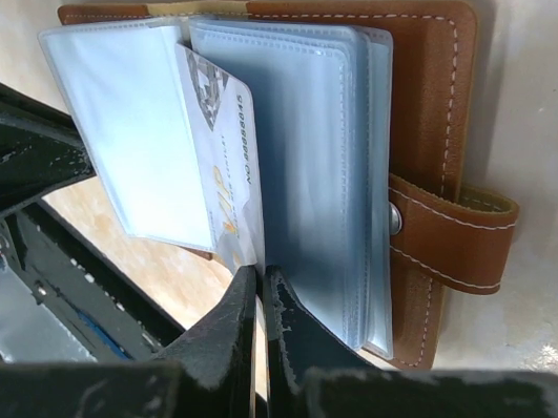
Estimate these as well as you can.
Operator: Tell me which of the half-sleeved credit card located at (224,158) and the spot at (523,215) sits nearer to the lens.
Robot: The spot at (523,215)
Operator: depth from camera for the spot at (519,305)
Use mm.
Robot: 115 mm
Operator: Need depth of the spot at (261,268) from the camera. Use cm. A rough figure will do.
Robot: 14 cm
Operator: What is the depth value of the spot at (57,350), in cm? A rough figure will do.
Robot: 48 cm
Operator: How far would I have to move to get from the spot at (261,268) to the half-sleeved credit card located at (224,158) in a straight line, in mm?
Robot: 34 mm
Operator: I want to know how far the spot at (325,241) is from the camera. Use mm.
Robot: 122 mm
